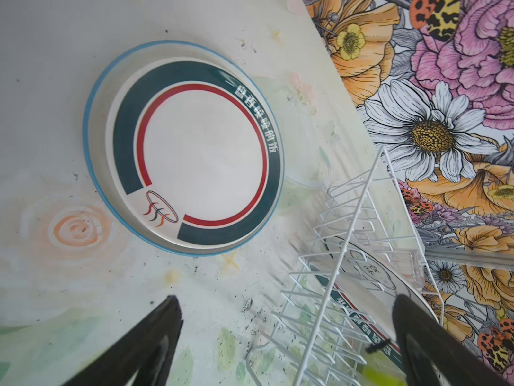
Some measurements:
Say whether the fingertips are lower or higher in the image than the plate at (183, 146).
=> lower
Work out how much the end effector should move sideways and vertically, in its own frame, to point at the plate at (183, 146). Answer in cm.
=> left by 10.5cm, then up by 2.1cm
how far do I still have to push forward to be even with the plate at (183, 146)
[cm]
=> 15.7cm
